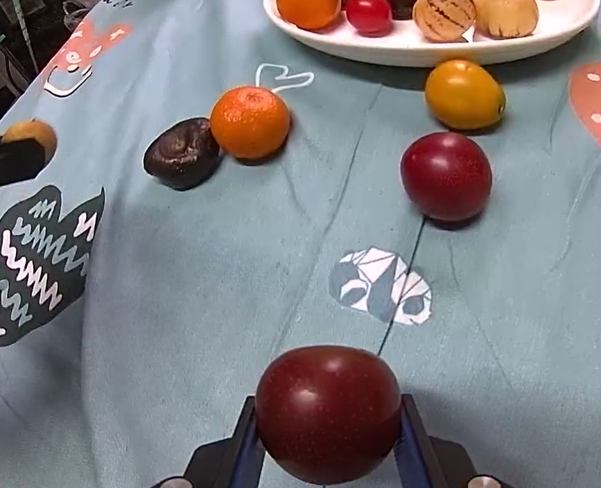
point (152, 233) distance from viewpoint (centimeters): 24
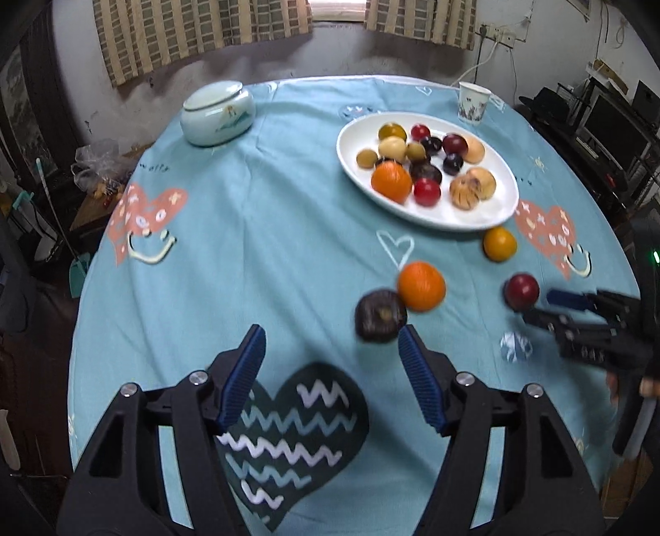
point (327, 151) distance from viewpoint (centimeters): 34
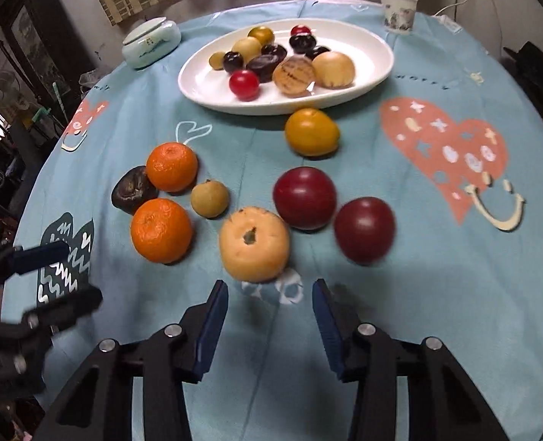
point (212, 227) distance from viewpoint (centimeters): 17
